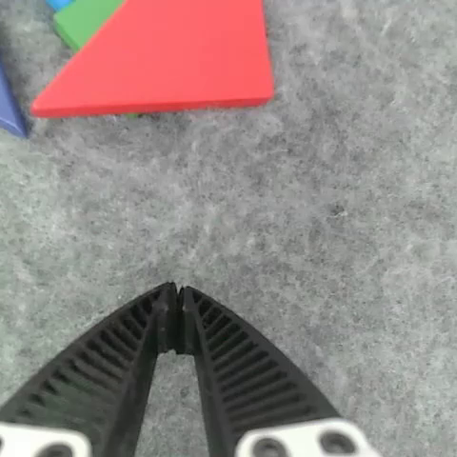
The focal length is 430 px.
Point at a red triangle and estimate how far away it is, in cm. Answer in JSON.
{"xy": [165, 54], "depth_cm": 12.1}
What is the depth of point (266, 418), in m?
0.08
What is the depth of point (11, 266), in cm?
12.5
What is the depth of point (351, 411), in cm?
14.5
